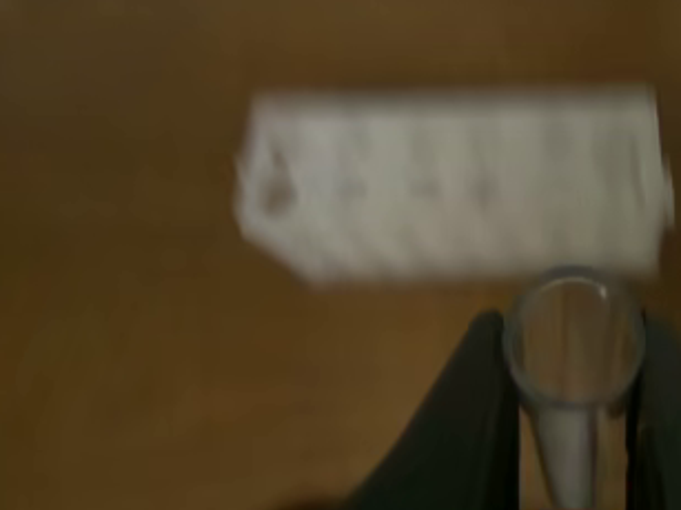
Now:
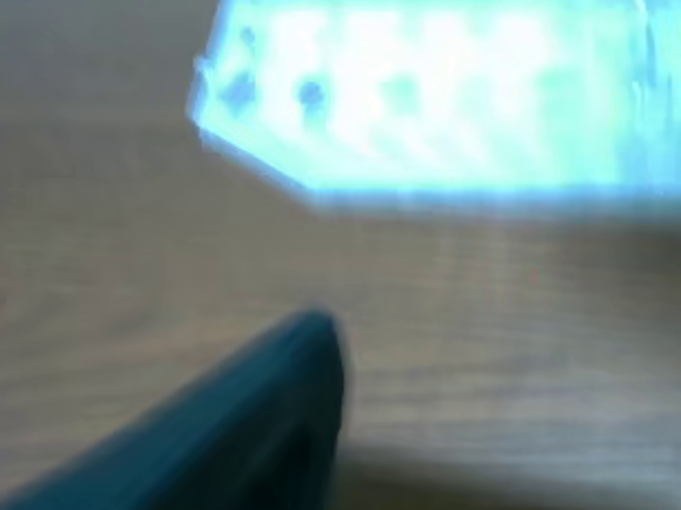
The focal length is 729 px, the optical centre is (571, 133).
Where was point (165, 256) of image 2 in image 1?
[165, 341]
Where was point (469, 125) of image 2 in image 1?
[477, 215]
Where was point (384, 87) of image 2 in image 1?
[403, 188]
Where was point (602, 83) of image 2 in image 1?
[586, 180]
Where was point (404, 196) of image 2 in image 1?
[394, 273]
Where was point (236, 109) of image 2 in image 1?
[273, 210]
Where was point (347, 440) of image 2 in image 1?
on the gripper
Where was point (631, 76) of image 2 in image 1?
[608, 174]
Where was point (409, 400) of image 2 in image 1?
hidden
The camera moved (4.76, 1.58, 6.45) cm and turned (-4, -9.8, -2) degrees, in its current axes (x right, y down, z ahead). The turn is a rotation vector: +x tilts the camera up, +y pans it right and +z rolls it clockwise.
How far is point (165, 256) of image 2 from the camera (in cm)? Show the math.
In image 1: (165, 341)
Lens distortion: small
With the camera's turn undone = (165, 341) rotated by (4, 9.8, 2) degrees = (315, 263)
Shift in x = 315 − 165 = 150 px
Pixels from centre = 315 − 571 = -256 px
Depth = (focal length × move right − pixels from centre × move ahead) / shift = (729 × 4.76 − (-256) × 6.45) / 150 = (3470.04 − (-1651.2)) / 150 = 5121.24 / 150 = 34.1 cm
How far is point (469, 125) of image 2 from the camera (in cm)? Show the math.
In image 1: (477, 215)
Lens distortion: small
With the camera's turn undone = (477, 215) rotated by (4, 9.8, 2) degrees = (601, 162)
Shift in x = 601 − 469 = 132 px
Pixels from centre = 601 − 571 = 30 px
Depth = (focal length × move right − pixels from centre × move ahead) / shift = (729 × 4.76 − 30 × 6.45) / 132 = (3470.04 − 193.5) / 132 = 3276.54 / 132 = 24.8 cm
